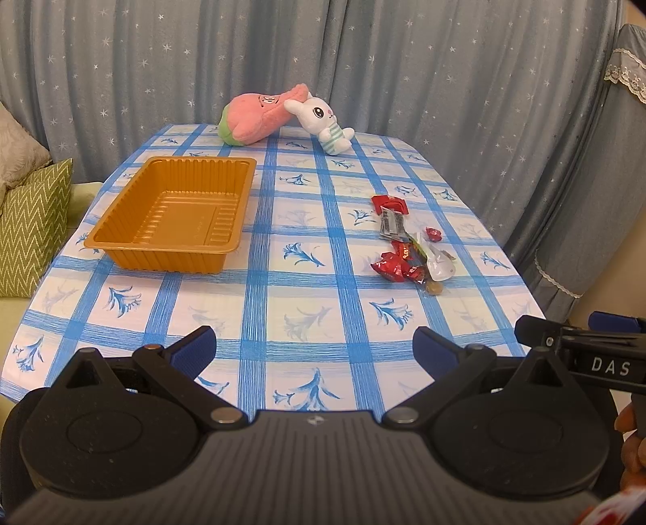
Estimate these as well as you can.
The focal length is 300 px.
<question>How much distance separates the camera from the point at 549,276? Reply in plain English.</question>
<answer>Looks like 110.8 cm.</answer>
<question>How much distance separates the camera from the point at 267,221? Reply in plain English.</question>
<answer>Looks like 49.0 cm.</answer>
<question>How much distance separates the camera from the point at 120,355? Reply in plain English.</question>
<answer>Looks like 27.2 cm.</answer>
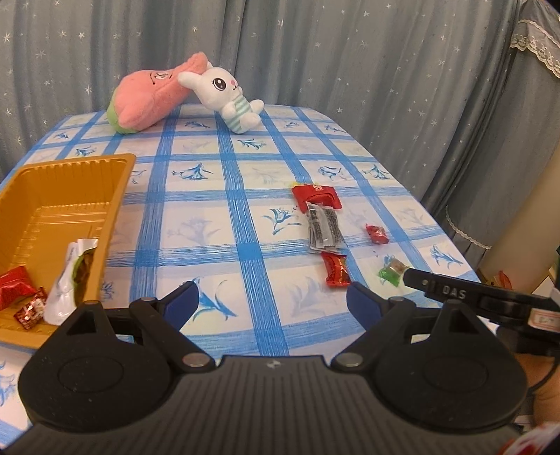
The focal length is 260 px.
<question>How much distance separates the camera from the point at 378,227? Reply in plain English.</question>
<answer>Looks like 34.7 cm.</answer>
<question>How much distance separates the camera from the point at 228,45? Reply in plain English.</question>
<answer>Looks like 59.6 cm.</answer>
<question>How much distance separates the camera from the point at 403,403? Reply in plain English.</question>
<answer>Looks like 4.1 cm.</answer>
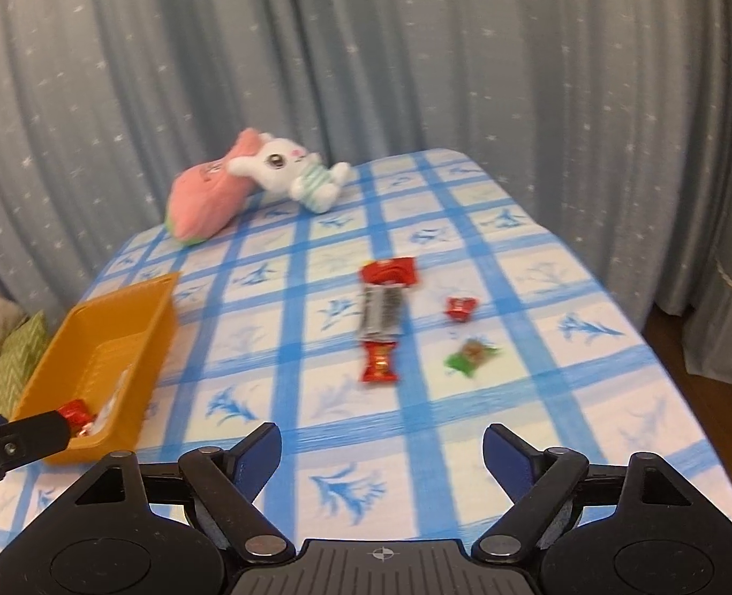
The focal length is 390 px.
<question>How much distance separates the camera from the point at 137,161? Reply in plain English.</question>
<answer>Looks like 80.1 cm.</answer>
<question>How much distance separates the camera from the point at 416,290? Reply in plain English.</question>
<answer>Looks like 44.3 cm.</answer>
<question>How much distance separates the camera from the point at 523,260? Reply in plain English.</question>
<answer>Looks like 44.6 cm.</answer>
